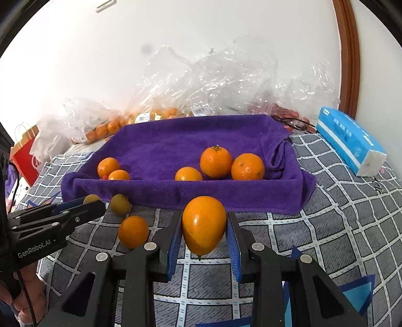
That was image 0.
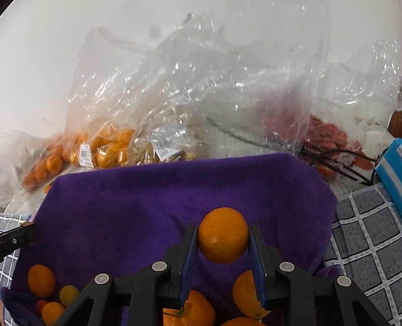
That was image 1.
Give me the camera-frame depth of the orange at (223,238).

9.9 cm

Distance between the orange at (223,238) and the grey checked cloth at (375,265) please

15.2 cm

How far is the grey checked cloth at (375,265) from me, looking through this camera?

9.9 cm

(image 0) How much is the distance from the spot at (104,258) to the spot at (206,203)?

7.2 cm

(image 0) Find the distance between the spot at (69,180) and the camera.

19.3 cm

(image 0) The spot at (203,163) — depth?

20.7 cm

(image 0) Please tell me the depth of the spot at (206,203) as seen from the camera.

10.6 cm

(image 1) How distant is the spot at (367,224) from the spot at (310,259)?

9.2 cm

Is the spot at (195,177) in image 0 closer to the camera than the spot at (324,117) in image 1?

Yes

